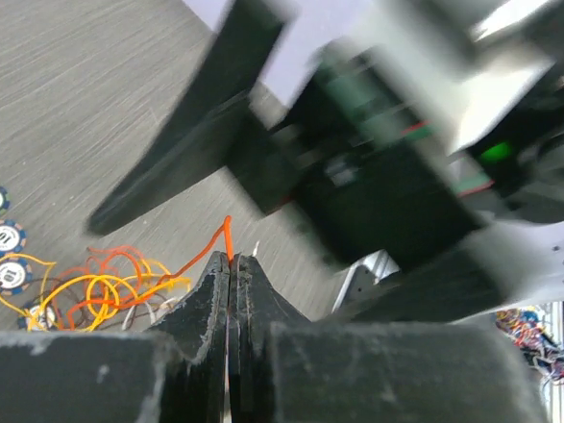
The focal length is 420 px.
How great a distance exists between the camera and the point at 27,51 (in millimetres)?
499

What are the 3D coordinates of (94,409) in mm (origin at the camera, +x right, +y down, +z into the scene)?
(-14, 14, 29)

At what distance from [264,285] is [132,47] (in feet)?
1.990

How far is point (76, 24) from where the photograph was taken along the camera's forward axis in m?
0.560

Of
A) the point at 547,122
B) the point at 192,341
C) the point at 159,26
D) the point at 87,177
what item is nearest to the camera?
the point at 192,341

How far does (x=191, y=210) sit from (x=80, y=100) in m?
0.204

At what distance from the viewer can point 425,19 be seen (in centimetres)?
13.8

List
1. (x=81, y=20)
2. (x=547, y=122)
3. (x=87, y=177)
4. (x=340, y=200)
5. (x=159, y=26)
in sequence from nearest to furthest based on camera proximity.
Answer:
(x=340, y=200)
(x=547, y=122)
(x=87, y=177)
(x=81, y=20)
(x=159, y=26)

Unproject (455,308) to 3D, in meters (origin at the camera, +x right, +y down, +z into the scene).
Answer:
(0.055, 0.031, 0.139)

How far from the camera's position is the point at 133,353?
3.5 centimetres

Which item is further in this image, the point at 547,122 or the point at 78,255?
the point at 78,255

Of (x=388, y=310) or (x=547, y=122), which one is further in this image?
(x=547, y=122)

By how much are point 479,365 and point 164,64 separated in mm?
673

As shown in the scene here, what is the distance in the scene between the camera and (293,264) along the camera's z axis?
63.2 centimetres

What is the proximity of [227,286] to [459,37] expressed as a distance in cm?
10.0

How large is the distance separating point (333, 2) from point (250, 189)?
1.862 feet

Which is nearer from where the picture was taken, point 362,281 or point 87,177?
point 87,177

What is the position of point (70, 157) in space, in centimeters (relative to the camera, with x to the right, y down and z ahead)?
(-25.8, -6.6, 48.2)

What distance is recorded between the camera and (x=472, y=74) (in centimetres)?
13.7

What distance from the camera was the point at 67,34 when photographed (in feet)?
1.787

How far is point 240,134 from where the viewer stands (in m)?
0.197

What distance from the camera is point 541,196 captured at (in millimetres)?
215

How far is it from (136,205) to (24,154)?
0.362 metres
